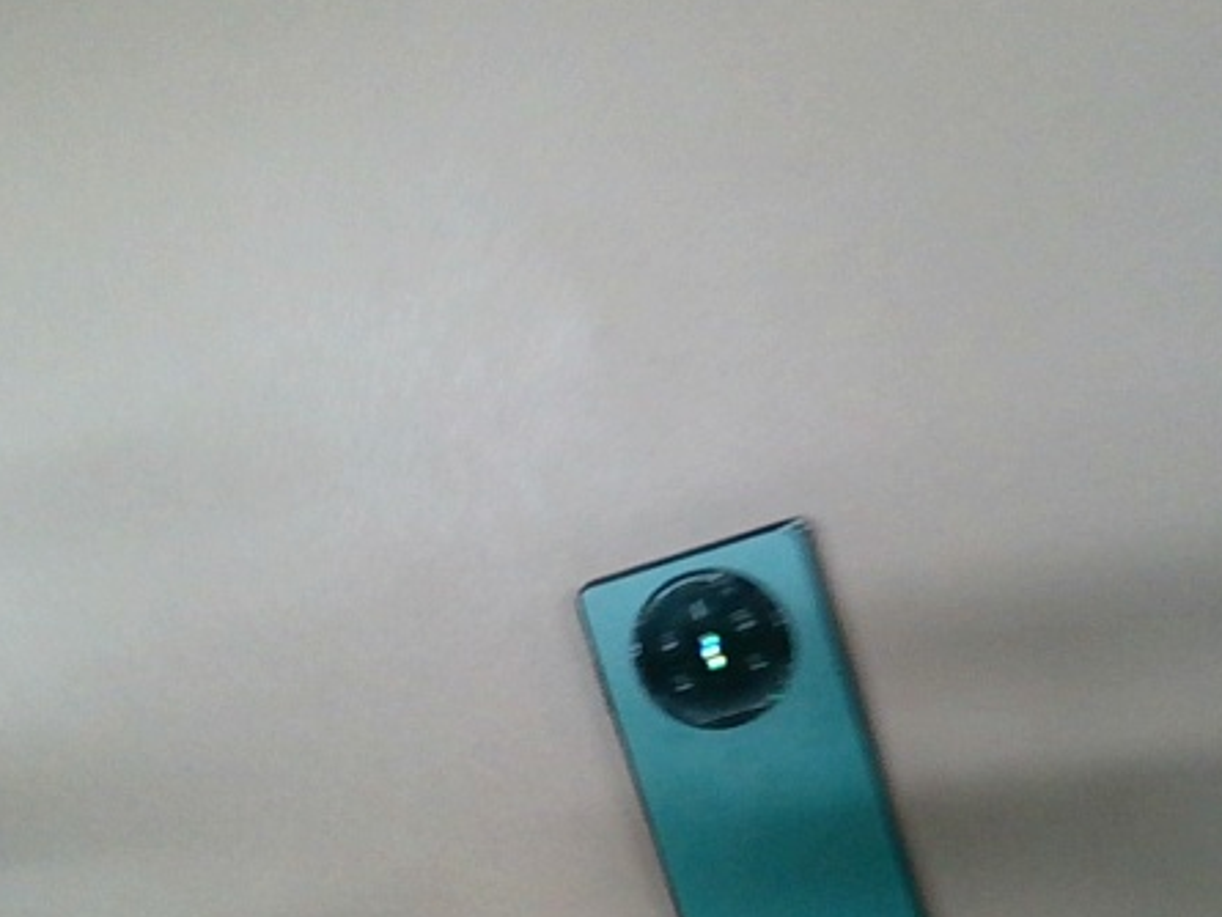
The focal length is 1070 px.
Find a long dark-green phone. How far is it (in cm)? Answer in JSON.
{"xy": [720, 643], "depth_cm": 31.3}
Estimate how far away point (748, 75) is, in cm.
30.1
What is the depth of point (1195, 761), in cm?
29.8
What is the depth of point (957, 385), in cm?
29.9
